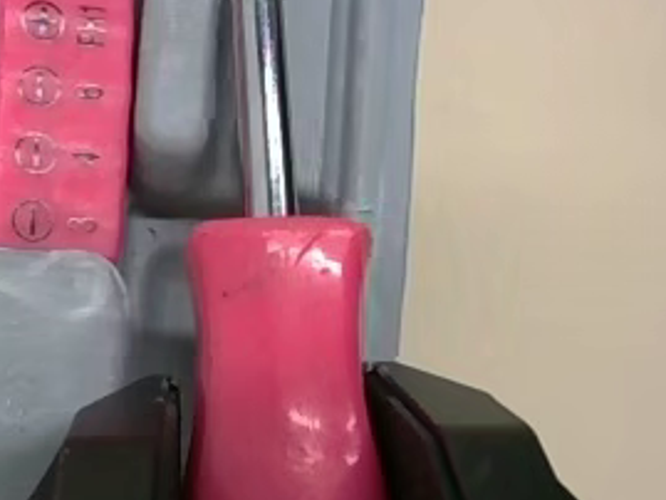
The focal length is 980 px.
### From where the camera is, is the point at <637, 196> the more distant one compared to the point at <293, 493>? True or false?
true

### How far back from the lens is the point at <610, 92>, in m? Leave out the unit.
0.159

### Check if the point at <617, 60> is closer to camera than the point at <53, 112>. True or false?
false

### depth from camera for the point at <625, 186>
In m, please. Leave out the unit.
0.158

